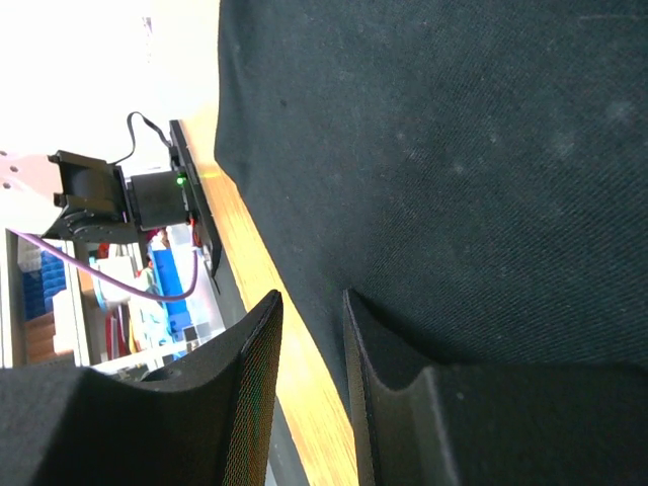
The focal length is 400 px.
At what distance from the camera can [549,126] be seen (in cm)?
6.8

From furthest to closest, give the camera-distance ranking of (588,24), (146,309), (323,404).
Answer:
(146,309)
(323,404)
(588,24)

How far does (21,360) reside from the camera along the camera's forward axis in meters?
1.687

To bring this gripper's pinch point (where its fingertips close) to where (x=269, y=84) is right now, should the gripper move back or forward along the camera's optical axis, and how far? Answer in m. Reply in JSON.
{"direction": "forward", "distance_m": 0.022}

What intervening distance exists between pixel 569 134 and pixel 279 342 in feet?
0.354

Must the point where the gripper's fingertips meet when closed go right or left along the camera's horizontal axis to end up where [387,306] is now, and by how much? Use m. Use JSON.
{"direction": "right", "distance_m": 0.025}

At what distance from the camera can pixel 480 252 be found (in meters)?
0.089

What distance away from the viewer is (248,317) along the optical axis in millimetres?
115

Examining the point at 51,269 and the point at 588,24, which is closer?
the point at 588,24

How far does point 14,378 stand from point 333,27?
0.118m

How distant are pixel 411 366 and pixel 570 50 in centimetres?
6.1

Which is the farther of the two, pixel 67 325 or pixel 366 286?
pixel 67 325

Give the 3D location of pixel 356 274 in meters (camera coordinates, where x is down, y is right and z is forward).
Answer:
(0.010, 0.011, 0.140)

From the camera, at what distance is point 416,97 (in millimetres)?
96

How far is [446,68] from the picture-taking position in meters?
0.085

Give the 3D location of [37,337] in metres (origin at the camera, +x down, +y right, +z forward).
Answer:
(0.407, -1.280, 1.757)

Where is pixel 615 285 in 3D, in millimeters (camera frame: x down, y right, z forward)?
(6, 46, 63)

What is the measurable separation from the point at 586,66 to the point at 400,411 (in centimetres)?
5.8

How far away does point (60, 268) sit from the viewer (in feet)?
6.189

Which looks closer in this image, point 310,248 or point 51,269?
point 310,248

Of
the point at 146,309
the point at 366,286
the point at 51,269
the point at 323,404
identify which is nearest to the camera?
the point at 366,286

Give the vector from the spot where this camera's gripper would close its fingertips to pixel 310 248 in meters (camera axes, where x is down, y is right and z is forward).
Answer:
(-0.018, -0.001, 0.022)

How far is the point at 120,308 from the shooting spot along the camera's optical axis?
177.9 centimetres

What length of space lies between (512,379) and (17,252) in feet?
8.126

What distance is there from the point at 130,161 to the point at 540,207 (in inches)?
17.57

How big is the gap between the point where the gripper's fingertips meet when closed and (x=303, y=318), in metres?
0.045

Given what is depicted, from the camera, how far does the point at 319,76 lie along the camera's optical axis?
5.33 inches
